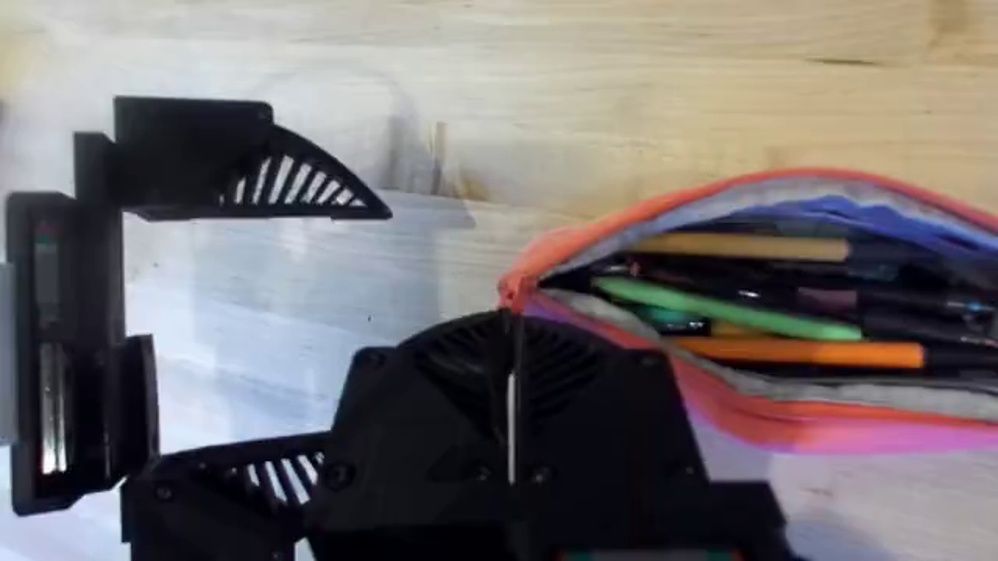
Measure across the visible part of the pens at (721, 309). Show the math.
Physical size ≈ 11.3 cm
Opposite edges: (594, 283), (861, 339)
Size in the image = sqrt((861 - 594)^2 + (339 - 283)^2) = 273 px
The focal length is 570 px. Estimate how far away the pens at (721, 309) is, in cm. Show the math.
Depth = focal length * physical size / size in the image = 570 * 11.3 / 273 = 23.6 cm
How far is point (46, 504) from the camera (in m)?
0.17
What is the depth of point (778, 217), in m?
0.24
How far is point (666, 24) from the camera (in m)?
0.31
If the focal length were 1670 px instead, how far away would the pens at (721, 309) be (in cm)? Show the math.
Depth = focal length * physical size / size in the image = 1670 * 11.3 / 273 = 69.1 cm
